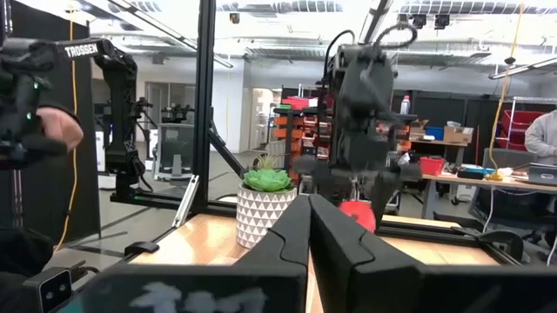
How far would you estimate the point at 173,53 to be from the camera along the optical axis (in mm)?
4808

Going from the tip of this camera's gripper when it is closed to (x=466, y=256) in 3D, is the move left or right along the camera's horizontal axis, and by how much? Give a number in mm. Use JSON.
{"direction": "right", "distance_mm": 398}

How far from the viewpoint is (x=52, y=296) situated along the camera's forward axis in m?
0.359

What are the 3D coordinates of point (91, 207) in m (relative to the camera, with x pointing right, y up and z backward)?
(-1.618, -0.418, -2.403)

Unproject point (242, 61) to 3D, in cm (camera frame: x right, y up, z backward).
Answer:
(-66.8, 172.5, -498.3)

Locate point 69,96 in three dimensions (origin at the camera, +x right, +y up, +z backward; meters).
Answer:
(-1.651, 0.491, -2.185)

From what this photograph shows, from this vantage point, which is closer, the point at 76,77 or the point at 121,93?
the point at 121,93

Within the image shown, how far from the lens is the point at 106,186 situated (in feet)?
10.877

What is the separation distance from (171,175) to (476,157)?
388.2 centimetres

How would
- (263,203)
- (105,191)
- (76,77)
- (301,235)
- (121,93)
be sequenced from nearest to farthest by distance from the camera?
1. (301,235)
2. (263,203)
3. (121,93)
4. (76,77)
5. (105,191)

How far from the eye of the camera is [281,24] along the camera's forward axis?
4459 mm

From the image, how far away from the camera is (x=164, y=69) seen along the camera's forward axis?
4.831 metres

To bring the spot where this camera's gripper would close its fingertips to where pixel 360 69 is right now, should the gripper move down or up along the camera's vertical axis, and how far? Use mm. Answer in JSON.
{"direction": "up", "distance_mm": 126}

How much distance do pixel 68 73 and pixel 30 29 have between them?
0.337m

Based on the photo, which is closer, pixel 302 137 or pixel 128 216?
pixel 302 137

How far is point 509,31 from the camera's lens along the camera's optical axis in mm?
3981

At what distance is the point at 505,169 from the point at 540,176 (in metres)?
0.241

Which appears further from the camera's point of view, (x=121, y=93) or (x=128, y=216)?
(x=128, y=216)

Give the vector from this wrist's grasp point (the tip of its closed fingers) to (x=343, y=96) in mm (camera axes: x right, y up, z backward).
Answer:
(67, 95, -236)

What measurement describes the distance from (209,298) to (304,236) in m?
0.038

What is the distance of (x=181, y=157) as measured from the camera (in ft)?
11.217

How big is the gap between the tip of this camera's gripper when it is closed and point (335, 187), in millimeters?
295

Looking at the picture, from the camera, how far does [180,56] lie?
4797 millimetres

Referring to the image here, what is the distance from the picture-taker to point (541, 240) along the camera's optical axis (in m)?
2.617

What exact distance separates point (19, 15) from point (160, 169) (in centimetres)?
195.7

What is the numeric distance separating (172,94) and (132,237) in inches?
118.92

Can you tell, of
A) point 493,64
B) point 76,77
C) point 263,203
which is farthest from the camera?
point 493,64
